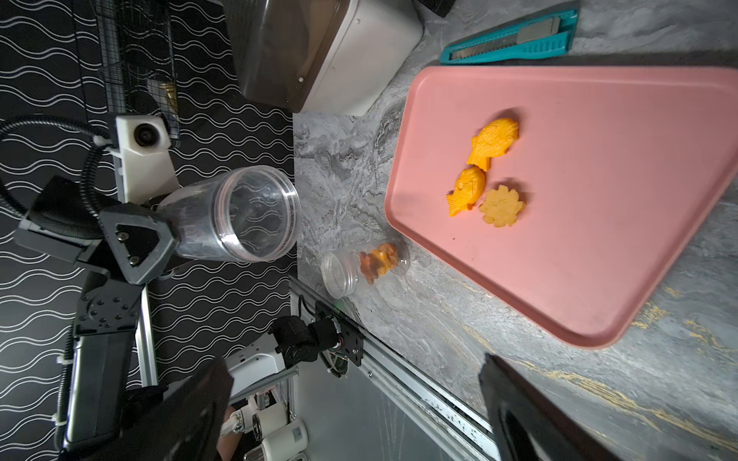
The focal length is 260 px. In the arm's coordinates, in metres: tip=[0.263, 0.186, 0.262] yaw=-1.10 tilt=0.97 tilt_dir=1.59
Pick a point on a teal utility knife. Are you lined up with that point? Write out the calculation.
Teal utility knife: pixel (539, 37)
Spot straight below the gripper: (569, 267)
Gap right in the image ≈ -0.031 m
Gap up in the image ≈ 0.201 m
Image right, in the arm's axes = (cos(yaw), sin(yaw)) = (cos(-1.10), sin(-1.10)) = (0.454, -0.891)
Image up, in the arm's axes = (-sin(yaw), cos(yaw)) = (0.891, 0.454)
Move = gap right × image right + gap up × image up = -0.031 × (0.454, -0.891) + 0.201 × (0.891, 0.454) = (0.165, 0.119) m
New position = tip + move = (0.263, 0.186) + (0.165, 0.119) = (0.428, 0.305) m
Length of the move = √(0.165² + 0.119²) = 0.203 m
Lined up (within 0.02 m)? 0.203 ≥ 0.02, so no
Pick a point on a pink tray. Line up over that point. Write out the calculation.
Pink tray: pixel (621, 162)
Spot straight below the gripper: (569, 267)
Gap right in the image ≈ 0.029 m
Gap up in the image ≈ 0.090 m
Image right, in the arm's axes = (cos(yaw), sin(yaw)) = (cos(-1.10), sin(-1.10)) = (0.454, -0.891)
Image up, in the arm's axes = (-sin(yaw), cos(yaw)) = (0.891, 0.454)
Move = gap right × image right + gap up × image up = 0.029 × (0.454, -0.891) + 0.090 × (0.891, 0.454) = (0.093, 0.015) m
New position = tip + move = (0.263, 0.186) + (0.093, 0.015) = (0.356, 0.201) m
Length of the move = √(0.093² + 0.015²) = 0.094 m
Lined up before moving (within 0.02 m)? 0.094 ≥ 0.02, so no
